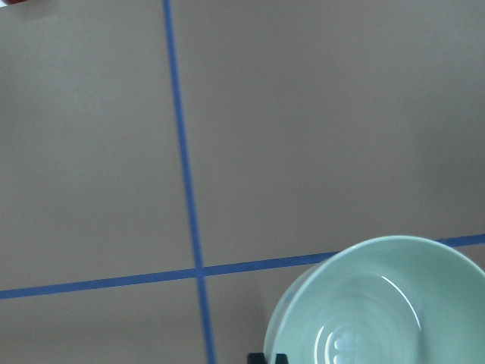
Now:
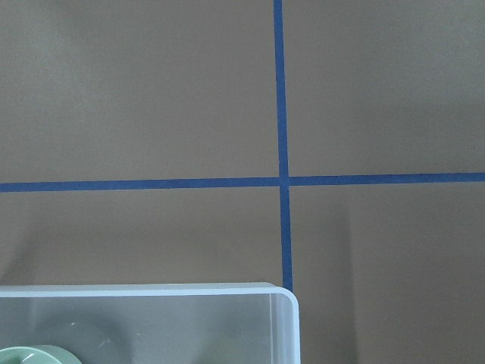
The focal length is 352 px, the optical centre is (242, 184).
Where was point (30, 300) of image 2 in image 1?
out of view
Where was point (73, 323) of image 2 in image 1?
out of view
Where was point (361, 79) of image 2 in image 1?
[335, 139]
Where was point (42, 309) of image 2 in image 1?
out of view
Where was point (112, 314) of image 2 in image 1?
out of view
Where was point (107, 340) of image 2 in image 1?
out of view
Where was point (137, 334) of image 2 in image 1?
out of view
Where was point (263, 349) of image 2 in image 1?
out of view
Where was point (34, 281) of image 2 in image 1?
out of view
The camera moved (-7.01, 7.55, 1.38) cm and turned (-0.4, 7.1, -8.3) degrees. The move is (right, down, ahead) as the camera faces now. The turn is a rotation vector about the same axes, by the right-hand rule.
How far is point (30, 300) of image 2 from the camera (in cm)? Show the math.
Match in image 1: out of view, so can't triangulate
Depth by eye ≈ 36.5 cm
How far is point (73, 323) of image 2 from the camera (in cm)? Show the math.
Match in image 1: out of view, so can't triangulate
Depth by eye ≈ 36.1 cm
